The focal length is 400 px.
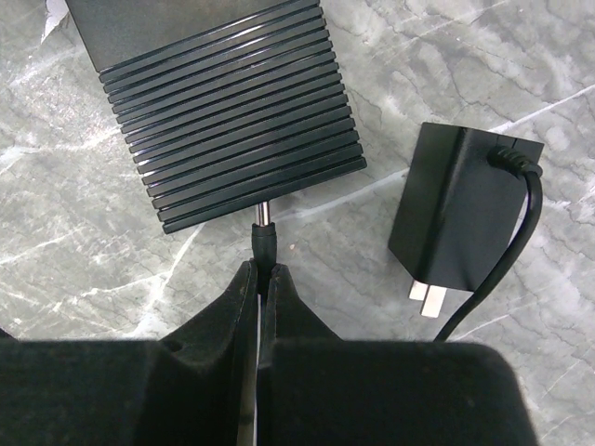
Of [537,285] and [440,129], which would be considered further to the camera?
[537,285]

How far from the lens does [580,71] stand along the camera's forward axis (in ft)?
0.47

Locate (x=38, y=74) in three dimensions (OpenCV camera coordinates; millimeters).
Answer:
(-88, -50, 132)

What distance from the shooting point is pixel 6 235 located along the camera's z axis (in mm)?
147

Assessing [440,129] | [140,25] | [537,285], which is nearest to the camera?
[140,25]

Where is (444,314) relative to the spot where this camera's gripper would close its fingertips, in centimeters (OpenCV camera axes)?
(7.2, 2.0, 2.0)

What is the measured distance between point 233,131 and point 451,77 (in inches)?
3.18

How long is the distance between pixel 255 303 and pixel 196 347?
3.3 cm

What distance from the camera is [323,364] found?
32 mm

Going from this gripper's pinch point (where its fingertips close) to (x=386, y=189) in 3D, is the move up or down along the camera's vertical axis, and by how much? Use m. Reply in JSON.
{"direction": "up", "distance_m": 0.031}

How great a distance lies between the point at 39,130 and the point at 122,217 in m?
0.04

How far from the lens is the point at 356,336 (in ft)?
0.56

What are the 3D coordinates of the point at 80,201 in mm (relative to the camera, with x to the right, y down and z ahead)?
(-80, -8, 146)

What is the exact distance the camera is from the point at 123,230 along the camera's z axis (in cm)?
15.0

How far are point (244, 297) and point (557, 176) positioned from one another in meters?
0.13

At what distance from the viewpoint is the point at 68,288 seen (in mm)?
155

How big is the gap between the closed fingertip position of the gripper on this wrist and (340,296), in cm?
3.5

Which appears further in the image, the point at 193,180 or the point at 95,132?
the point at 95,132

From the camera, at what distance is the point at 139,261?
0.15 meters

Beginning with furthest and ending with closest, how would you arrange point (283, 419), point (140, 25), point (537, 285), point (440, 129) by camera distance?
point (537, 285) → point (440, 129) → point (140, 25) → point (283, 419)

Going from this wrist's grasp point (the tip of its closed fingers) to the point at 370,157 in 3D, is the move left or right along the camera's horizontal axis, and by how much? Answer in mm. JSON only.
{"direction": "right", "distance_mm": 38}

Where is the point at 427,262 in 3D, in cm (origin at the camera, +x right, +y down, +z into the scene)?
(3.9, 1.2, 12.5)

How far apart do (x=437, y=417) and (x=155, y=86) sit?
0.11 meters

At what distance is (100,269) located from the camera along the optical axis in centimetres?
15.4

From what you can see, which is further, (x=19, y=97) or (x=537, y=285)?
(x=537, y=285)

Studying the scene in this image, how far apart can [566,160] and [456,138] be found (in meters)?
0.07

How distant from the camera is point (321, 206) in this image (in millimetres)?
152
